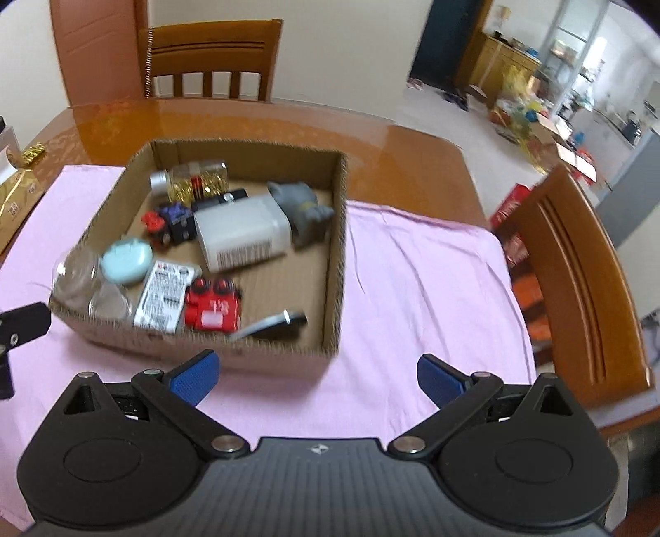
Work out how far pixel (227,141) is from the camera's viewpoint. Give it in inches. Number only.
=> 12.9
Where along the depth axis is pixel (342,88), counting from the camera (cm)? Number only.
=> 176.0
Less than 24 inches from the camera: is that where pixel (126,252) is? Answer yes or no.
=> yes
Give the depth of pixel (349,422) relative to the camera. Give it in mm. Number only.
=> 256
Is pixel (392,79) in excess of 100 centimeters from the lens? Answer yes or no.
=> yes
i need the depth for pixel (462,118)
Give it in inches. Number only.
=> 94.7
